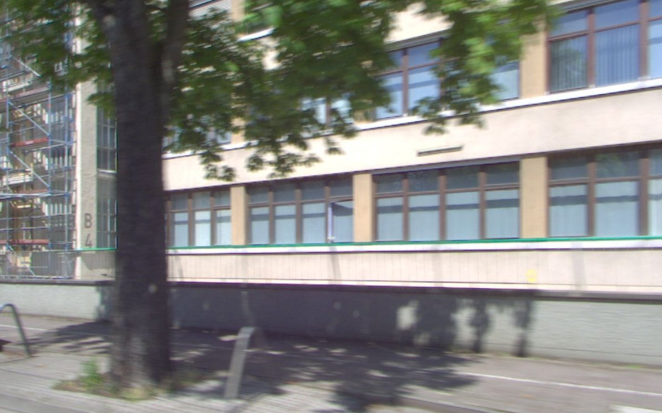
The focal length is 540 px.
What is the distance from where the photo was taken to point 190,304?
11.3 metres

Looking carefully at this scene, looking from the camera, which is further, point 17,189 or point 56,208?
point 17,189

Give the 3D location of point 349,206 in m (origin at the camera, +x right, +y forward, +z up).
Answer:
(0.67, 20.53, -0.01)

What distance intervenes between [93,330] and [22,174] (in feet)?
58.9

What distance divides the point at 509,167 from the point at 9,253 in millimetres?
20559

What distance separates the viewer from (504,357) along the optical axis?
7.86m

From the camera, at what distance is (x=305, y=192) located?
847 inches

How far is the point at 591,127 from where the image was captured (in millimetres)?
16027

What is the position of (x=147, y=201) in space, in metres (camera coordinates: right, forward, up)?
(-2.11, 6.18, 0.05)

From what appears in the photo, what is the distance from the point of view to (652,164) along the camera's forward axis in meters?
15.6

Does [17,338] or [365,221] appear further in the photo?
[365,221]

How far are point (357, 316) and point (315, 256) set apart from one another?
11197 mm

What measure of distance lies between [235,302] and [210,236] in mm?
13613

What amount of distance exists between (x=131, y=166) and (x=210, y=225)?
1809 cm

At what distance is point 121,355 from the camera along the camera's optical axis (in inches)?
236

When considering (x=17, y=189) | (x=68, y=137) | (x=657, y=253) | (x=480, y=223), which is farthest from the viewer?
(x=17, y=189)

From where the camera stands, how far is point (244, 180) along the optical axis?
2246 cm

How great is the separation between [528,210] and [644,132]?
3.61 metres

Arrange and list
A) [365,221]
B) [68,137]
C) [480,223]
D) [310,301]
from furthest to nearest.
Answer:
[68,137] > [365,221] > [480,223] > [310,301]

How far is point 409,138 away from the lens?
18880 millimetres

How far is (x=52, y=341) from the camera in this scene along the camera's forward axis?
9686mm

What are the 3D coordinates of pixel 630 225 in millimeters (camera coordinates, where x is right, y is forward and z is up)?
(8564, 15729, -547)

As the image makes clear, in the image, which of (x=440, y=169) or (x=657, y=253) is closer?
(x=657, y=253)
